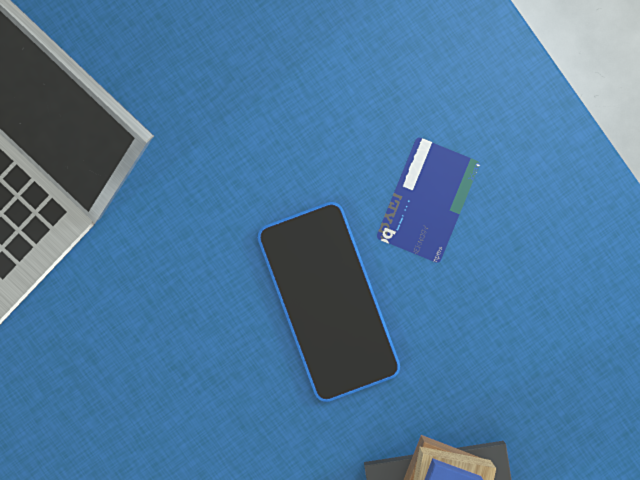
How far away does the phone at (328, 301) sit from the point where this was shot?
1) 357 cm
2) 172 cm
2)

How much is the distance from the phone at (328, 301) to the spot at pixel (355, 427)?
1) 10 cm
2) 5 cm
1)

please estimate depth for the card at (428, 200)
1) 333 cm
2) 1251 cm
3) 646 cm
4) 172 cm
4)

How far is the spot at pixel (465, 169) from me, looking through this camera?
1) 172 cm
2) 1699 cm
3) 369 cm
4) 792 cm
1)

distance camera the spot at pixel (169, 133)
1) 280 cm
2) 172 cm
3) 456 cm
2)

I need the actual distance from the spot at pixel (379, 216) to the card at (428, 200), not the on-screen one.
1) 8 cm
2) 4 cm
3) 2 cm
2)

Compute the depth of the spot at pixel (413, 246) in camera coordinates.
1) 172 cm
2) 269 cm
1)

